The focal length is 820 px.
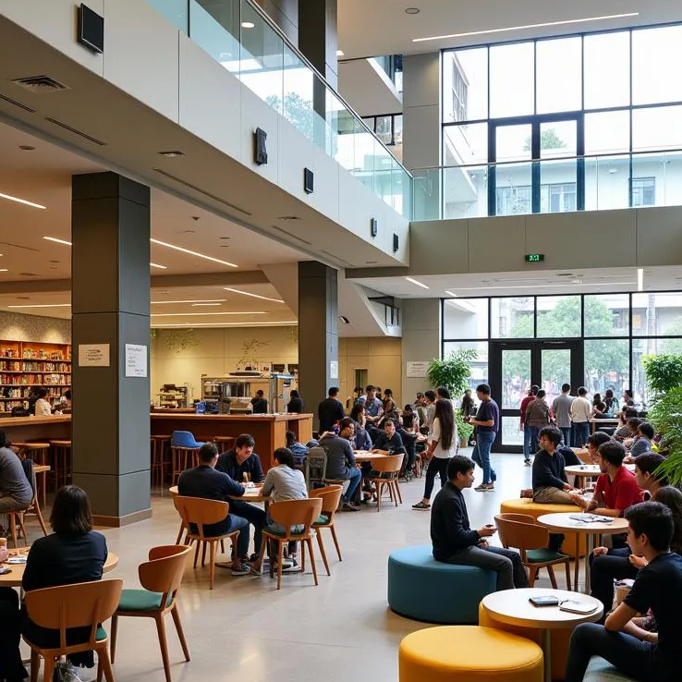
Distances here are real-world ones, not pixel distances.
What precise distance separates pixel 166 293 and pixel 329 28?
805cm

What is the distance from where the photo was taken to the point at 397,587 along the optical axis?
5914 mm

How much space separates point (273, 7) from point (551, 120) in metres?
7.75

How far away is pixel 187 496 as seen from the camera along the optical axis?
22.3 feet

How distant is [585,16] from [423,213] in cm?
442

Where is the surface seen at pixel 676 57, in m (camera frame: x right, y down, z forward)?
(6.67, -5.62, 16.17)

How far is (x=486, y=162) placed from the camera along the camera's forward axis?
16397 mm

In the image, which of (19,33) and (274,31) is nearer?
(19,33)

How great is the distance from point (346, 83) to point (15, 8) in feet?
44.1

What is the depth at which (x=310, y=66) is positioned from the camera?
10.4 meters

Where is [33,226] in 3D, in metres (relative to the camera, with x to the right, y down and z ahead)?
(-4.23, -1.57, 11.27)

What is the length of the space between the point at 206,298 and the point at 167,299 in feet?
3.55

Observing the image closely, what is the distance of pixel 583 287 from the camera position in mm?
17864

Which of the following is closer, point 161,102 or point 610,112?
point 161,102

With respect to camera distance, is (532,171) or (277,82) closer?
(277,82)

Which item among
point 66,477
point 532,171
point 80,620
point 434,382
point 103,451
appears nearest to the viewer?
point 80,620

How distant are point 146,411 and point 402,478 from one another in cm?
574

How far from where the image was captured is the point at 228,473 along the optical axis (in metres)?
8.09

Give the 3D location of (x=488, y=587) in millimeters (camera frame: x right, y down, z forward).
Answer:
(1010, 1687, 5573)

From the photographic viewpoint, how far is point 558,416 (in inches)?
612

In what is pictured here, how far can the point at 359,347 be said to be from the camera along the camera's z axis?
20387mm

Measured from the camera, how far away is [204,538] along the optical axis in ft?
22.0

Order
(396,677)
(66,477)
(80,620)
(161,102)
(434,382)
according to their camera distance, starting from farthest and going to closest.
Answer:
(434,382) > (66,477) > (161,102) > (396,677) > (80,620)
